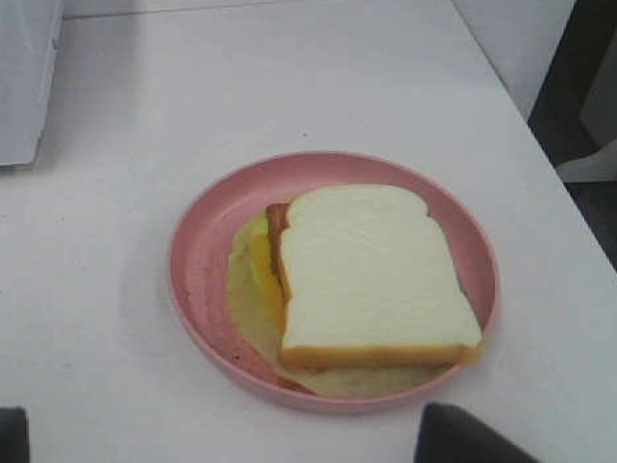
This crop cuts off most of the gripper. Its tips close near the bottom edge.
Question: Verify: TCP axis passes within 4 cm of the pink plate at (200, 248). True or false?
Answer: false

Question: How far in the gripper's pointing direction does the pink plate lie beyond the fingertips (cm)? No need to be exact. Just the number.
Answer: 34

